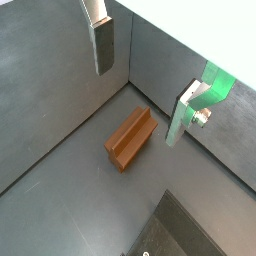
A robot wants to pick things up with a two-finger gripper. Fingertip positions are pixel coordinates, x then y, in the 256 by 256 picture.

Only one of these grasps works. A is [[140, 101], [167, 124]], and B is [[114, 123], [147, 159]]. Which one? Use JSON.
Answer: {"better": "B", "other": "misses"}

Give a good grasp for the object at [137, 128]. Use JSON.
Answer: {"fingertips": [[118, 124], [146, 153]]}

